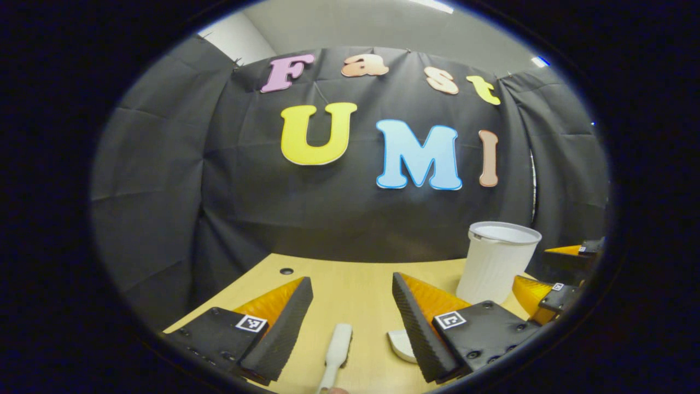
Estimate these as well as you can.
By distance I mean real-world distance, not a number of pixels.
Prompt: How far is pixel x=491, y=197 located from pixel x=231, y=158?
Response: 120.1 centimeters

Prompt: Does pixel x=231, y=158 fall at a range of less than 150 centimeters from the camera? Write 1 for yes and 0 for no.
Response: 1

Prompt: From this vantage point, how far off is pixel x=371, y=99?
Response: 60.8 centimeters

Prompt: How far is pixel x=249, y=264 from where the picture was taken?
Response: 67.3 centimeters

